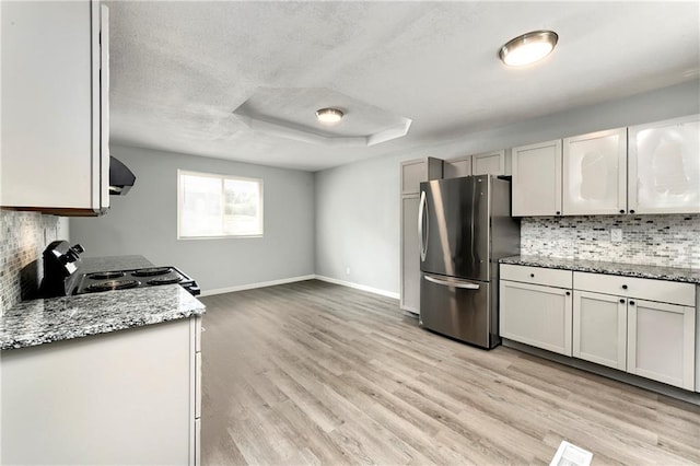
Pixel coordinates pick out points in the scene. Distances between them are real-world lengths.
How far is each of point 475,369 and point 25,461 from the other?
9.14ft

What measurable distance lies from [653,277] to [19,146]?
3.72 meters

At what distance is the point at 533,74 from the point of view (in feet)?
7.64

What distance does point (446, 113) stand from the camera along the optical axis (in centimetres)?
315

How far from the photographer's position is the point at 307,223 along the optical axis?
6.72 m

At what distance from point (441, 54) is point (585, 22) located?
812 millimetres

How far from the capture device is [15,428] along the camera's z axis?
103 centimetres

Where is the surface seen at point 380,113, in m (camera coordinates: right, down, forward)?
(0.36, -1.43, 3.50)

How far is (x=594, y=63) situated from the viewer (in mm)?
2170

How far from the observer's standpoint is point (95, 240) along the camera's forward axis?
13.9 feet

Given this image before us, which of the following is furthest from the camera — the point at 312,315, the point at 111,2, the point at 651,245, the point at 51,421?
the point at 312,315

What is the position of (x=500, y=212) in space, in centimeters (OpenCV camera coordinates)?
(158, -21, 309)

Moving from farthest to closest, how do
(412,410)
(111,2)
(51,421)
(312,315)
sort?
(312,315)
(412,410)
(111,2)
(51,421)

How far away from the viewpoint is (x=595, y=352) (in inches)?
97.2

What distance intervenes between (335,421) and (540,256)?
274 cm

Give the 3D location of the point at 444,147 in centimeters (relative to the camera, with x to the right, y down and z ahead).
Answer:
(138, -125, 427)

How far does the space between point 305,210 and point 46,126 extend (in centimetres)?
553

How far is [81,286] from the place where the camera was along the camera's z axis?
76.8 inches

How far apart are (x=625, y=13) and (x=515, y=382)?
2.57 metres

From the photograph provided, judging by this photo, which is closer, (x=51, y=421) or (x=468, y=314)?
(x=51, y=421)

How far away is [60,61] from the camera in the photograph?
1.15m

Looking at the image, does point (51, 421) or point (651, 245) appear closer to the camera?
point (51, 421)

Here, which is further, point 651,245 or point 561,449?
point 651,245
